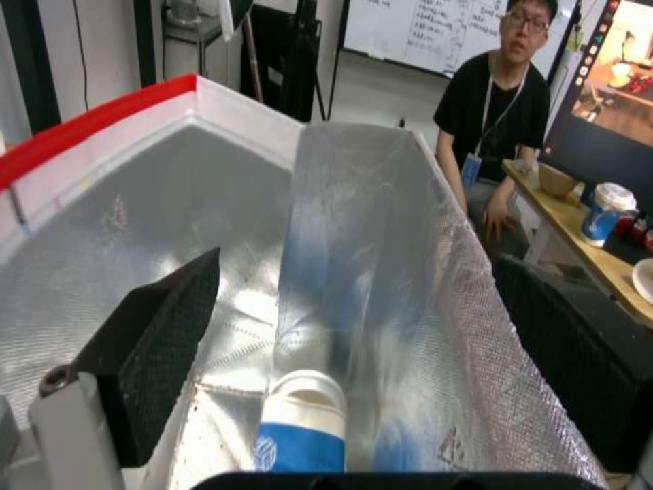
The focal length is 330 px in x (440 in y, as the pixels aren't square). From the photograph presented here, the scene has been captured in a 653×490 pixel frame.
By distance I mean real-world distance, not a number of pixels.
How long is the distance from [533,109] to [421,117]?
1.209 metres

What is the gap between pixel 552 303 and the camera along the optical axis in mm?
90

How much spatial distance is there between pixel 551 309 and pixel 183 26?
5.692ft

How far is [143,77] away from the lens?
114.4 centimetres

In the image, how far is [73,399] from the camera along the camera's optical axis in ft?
0.209

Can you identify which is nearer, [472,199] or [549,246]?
[549,246]

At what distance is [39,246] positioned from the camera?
0.168m

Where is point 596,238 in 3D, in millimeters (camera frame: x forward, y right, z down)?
(921, 762, -18)

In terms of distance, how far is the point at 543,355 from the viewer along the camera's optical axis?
0.095 m

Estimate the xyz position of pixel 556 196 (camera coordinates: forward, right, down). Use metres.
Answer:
(1.154, 0.809, -0.134)

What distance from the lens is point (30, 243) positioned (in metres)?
0.164

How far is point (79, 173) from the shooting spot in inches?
7.43

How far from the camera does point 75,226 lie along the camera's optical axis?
0.615 ft

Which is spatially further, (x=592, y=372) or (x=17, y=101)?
(x=17, y=101)

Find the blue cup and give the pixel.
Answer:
(303,429)

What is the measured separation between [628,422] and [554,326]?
0.078ft

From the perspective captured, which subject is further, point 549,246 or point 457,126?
point 457,126
